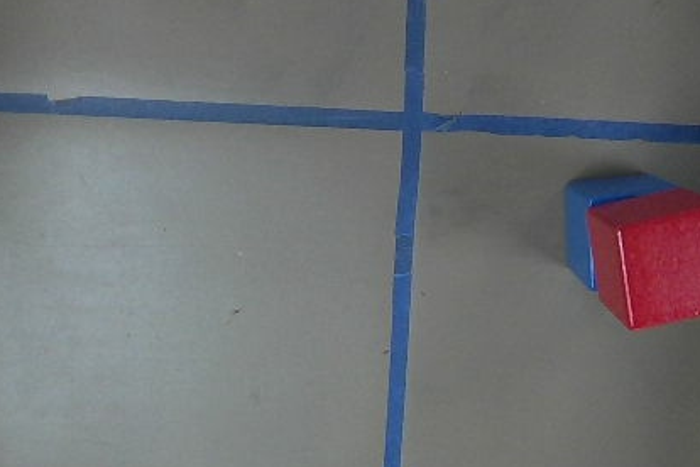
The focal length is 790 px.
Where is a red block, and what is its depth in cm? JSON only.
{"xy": [660, 246], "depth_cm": 34.6}
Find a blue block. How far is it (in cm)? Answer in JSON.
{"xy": [585, 195], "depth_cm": 40.0}
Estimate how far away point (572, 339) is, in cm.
45.9
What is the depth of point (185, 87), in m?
0.41
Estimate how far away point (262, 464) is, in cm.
47.5
